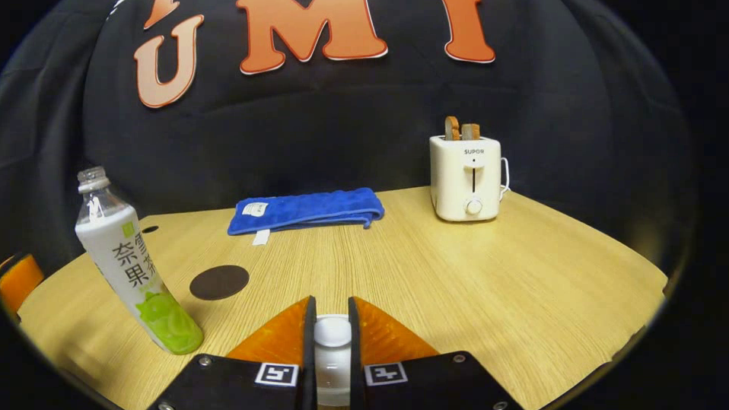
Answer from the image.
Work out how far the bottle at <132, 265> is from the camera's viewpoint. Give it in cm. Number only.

9.9

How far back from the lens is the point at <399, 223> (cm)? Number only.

49.3

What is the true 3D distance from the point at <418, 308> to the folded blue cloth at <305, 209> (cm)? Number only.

36.9

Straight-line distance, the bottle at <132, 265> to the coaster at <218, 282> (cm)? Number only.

22.4

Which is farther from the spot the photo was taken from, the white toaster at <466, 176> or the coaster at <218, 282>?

white toaster

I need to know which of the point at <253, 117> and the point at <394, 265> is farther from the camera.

point at <253, 117>

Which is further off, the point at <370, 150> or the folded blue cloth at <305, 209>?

point at <370, 150>

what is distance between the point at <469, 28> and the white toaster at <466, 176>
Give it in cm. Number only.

50.5

